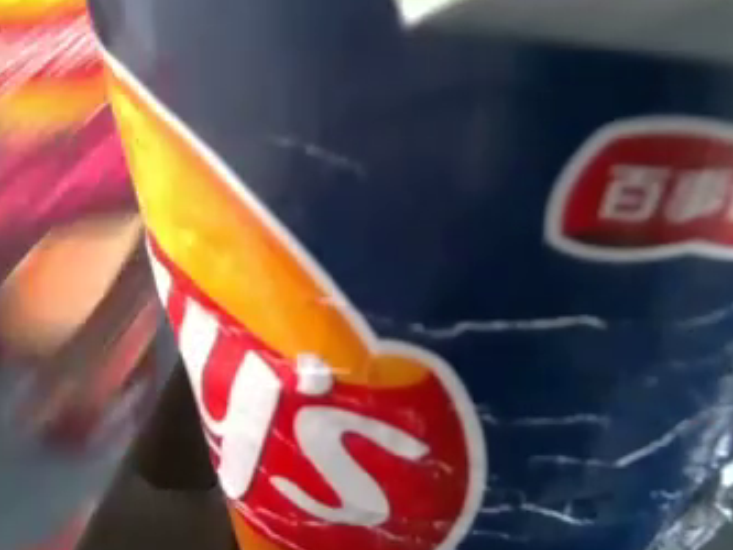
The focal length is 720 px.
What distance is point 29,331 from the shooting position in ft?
0.713

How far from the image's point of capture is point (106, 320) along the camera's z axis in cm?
23.7

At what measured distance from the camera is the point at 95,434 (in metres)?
0.256

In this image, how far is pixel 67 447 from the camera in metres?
0.252

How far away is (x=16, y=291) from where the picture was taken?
0.208 meters

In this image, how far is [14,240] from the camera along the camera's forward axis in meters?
0.202

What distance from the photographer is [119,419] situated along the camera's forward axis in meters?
0.264

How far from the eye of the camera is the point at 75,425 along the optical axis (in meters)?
0.249

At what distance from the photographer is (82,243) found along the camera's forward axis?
218mm

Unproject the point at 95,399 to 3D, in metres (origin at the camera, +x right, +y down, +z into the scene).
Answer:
(-0.095, 0.044, 0.246)
